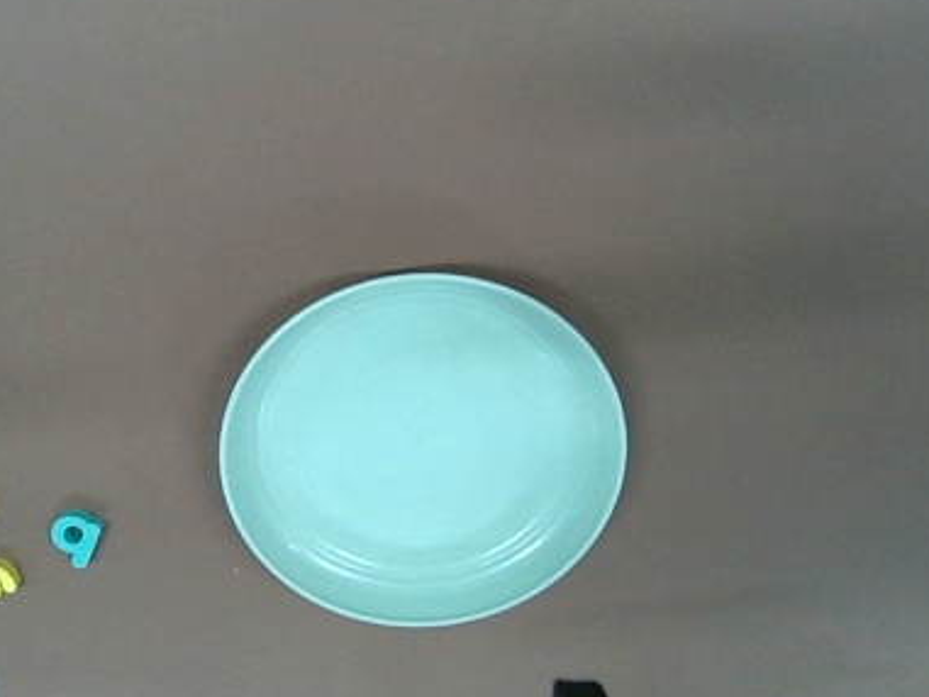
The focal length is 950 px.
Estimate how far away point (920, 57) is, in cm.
40.0
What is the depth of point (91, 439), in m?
0.490
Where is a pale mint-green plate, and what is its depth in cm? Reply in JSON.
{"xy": [423, 437], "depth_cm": 47.9}
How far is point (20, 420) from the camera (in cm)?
48.6
